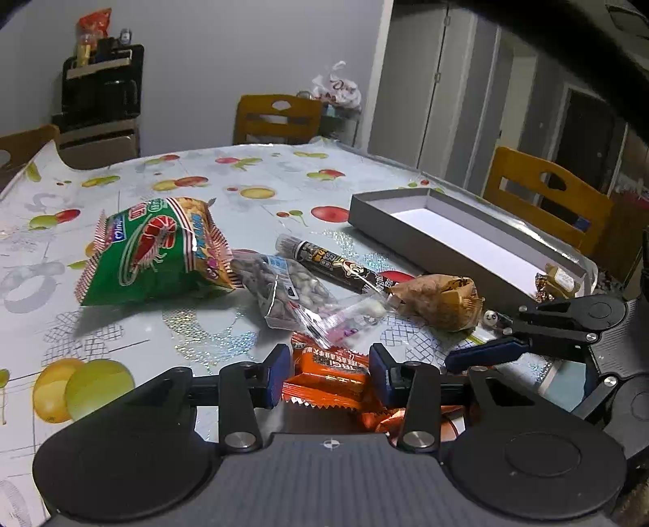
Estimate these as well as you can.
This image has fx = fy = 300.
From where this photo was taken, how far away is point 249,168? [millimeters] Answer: Somewhere near 575 millimeters.
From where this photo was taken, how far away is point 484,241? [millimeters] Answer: Somewhere near 421 millimeters.
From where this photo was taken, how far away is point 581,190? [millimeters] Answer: Somewhere near 676 millimeters.
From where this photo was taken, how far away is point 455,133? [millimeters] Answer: Somewhere near 2210 millimeters.
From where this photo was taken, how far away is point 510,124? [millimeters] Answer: Somewhere near 2703 millimeters.
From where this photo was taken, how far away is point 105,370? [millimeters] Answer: Somewhere near 158 millimeters.
